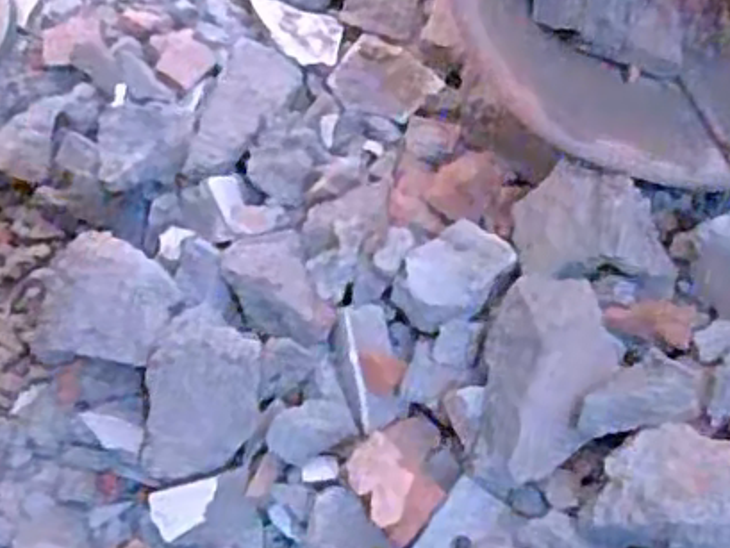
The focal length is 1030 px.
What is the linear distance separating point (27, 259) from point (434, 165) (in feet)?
0.689

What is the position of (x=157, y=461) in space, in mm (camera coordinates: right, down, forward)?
(-93, 85, 469)

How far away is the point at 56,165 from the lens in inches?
20.22

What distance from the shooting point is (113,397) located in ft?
1.624

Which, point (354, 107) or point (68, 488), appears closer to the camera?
point (68, 488)

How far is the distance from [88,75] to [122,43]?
0.024 metres

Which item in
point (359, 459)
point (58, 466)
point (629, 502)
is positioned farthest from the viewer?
point (58, 466)

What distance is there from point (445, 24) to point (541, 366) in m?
0.213

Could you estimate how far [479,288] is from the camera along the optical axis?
0.455 meters

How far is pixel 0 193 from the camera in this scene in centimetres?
52.9

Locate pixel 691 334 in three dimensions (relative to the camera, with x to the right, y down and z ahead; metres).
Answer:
(0.139, 0.026, 0.438)

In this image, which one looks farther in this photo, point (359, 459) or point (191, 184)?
point (191, 184)

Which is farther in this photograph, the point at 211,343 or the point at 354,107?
the point at 354,107

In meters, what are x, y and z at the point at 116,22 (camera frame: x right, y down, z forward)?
(-0.133, -0.135, 0.553)

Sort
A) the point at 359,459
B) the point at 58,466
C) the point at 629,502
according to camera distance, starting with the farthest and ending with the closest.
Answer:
the point at 58,466 → the point at 359,459 → the point at 629,502

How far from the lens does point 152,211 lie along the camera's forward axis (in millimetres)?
520

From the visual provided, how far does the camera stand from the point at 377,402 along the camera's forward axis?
18.58 inches

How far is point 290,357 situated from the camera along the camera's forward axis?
1.562ft

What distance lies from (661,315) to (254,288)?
0.597 feet

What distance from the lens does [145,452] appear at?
1.536 feet

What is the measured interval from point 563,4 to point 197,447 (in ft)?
0.820

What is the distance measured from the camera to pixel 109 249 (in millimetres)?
497

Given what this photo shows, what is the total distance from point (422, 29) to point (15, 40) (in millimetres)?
220
